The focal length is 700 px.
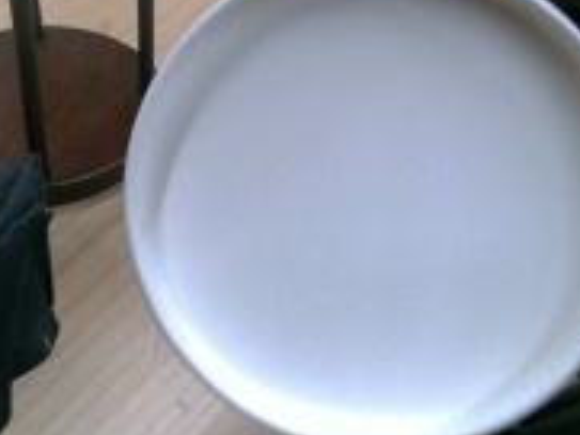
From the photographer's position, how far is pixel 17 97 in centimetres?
28.3

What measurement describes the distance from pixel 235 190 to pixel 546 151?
0.038 m

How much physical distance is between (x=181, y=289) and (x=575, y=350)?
4.7 centimetres

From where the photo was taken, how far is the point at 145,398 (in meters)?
0.216

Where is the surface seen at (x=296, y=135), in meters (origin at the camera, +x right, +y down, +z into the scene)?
(0.001, -0.010, 0.086)

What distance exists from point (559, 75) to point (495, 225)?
0.064ft

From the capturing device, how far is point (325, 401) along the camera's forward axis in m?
0.085

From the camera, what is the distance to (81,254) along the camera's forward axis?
24.9 centimetres

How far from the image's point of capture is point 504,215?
0.086m

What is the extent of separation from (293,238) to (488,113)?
2.8cm

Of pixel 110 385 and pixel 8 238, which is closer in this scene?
pixel 8 238

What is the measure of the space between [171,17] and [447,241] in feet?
1.000

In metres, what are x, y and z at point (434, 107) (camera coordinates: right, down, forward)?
(0.018, -0.014, 0.086)

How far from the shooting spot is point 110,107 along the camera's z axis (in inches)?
11.32

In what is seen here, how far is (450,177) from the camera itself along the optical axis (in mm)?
86

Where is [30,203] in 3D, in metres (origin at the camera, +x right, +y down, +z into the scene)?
(-0.035, -0.002, 0.091)

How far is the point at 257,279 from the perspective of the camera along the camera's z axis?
87 mm

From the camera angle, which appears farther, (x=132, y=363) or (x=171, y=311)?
(x=132, y=363)

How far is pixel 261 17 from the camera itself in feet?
0.274

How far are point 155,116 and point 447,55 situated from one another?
0.120 ft
